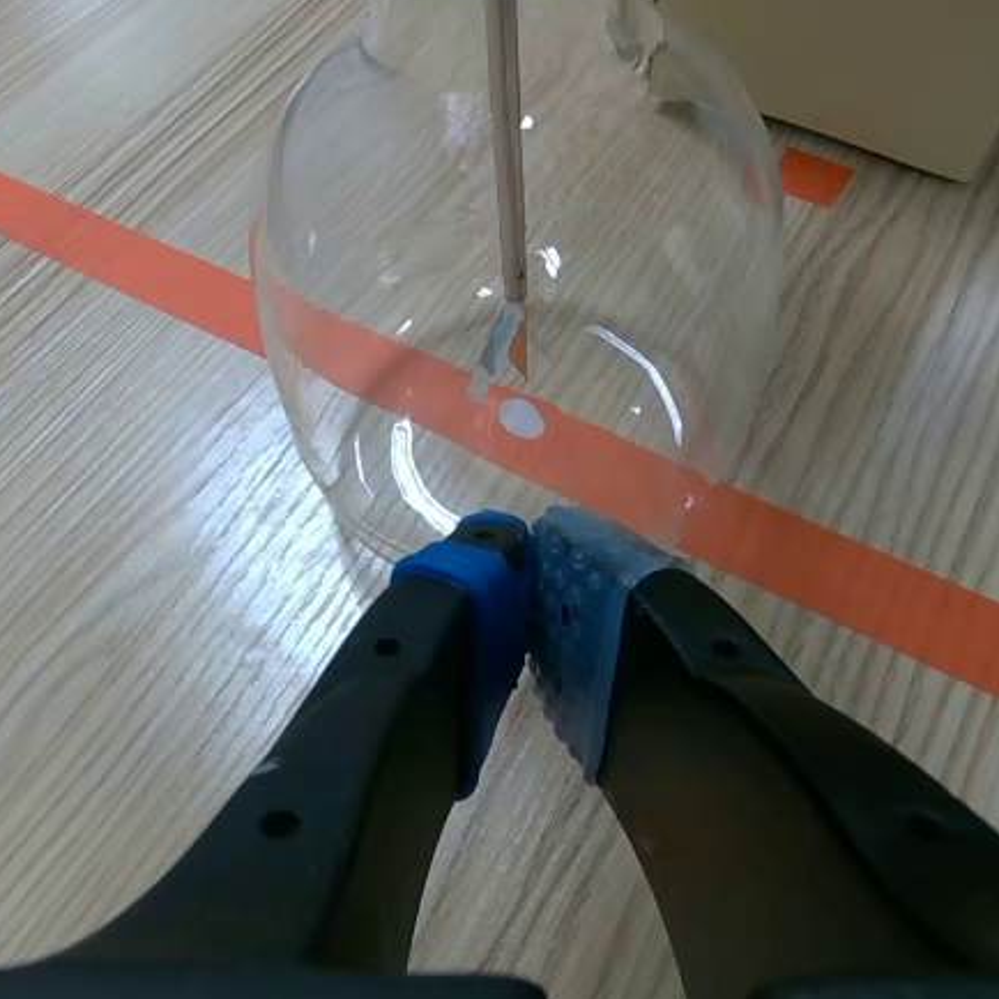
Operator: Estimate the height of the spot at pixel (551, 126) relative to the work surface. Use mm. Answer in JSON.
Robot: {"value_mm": 93}
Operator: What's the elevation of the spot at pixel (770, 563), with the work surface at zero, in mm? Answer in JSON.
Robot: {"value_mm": 0}
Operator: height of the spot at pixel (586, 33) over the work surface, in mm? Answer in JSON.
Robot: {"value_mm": 103}
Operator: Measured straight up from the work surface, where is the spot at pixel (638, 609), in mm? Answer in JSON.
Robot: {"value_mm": 63}
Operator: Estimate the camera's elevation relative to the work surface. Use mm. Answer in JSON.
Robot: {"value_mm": 169}
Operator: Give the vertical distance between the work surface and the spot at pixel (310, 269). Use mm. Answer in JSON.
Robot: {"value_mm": 71}
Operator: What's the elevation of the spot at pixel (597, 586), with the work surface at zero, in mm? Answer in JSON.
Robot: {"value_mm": 57}
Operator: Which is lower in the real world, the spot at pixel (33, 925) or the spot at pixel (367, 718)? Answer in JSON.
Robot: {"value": "spot at pixel (33, 925)"}
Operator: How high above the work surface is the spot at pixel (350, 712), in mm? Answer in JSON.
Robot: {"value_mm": 79}
